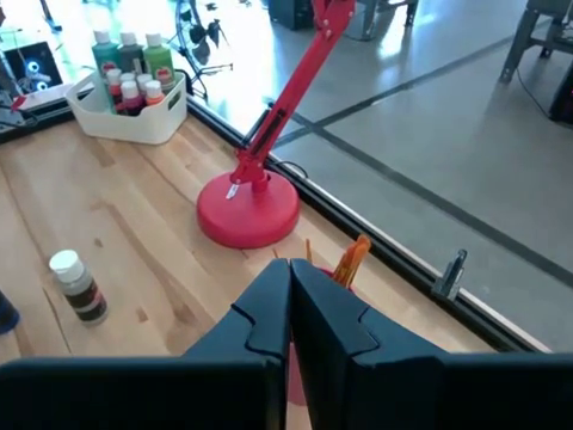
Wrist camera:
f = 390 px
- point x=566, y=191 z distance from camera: 1909 millimeters
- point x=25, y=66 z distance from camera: 1870 millimeters
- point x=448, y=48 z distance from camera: 3153 millimeters
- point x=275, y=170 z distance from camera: 618 millimeters
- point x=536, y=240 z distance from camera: 1682 millimeters
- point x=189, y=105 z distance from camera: 766 millimeters
